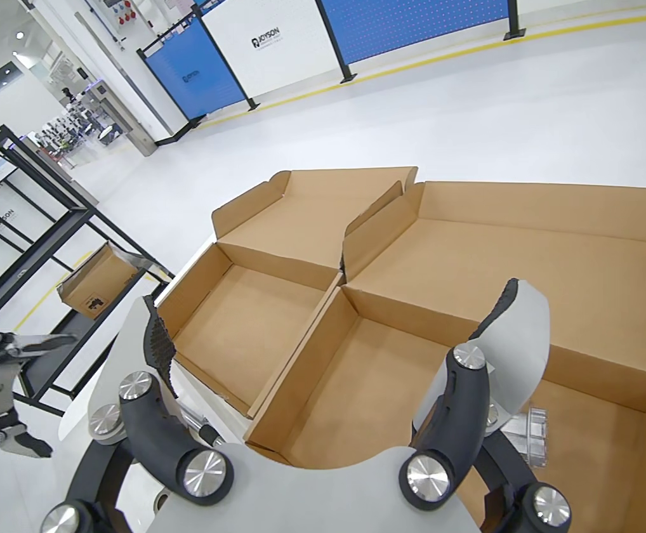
**Which has the lower depth value, the spot at x=358, y=159 or the spot at x=639, y=209?**
The spot at x=639, y=209

**Say the depth of the spot at x=316, y=379. Measure in inches. Roughly is fine.**
15in

**the depth at the spot at x=330, y=319? Measure in inches. Roughly is fine.**
15in

**Check the photo: how much farther is the spot at x=326, y=108 than the spot at x=356, y=428? Measure in inches. Roughly is fine.**
95in

**depth of the spot at x=204, y=191
Measure in inches. Roughly is fine.**
103in

**Length of the straight line joining the spot at x=356, y=428 and the spot at x=204, y=191? Measure in inches. Roughly is fine.**
104in

